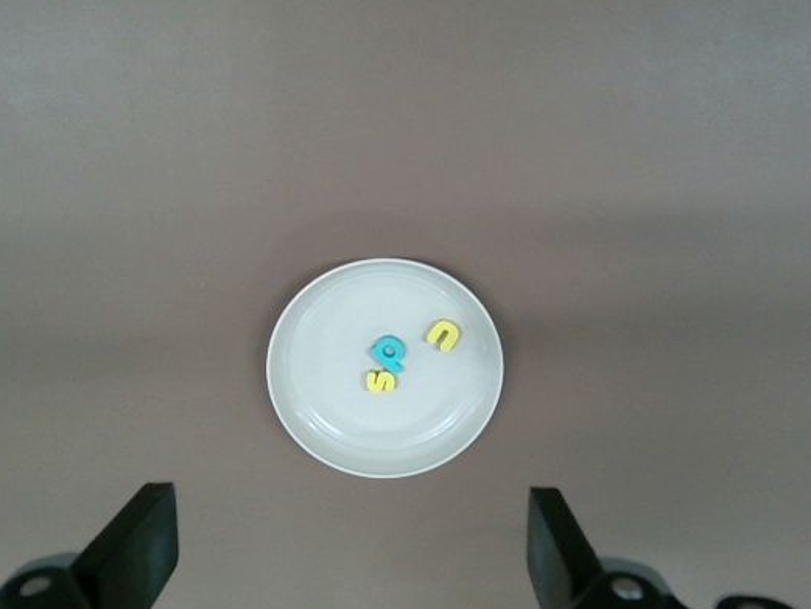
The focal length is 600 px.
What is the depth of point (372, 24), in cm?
46.1
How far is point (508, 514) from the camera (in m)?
0.570
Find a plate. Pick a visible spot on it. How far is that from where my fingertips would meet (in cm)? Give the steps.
Where the fingertips would meet: at (358, 500), depth ≈ 16.4 cm
Plate: at (396, 433), depth ≈ 54.3 cm
Forward = object depth - fingertip depth = 54.3 - 16.4 = 37.9 cm
Right of the fingertips ≈ 0.9 cm
Down from the fingertips ≈ 7.7 cm
Distance = √(forward² + right² + down²) = √(37.9² + 0.9² + 7.7²) = 38.7 cm
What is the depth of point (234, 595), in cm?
58.7
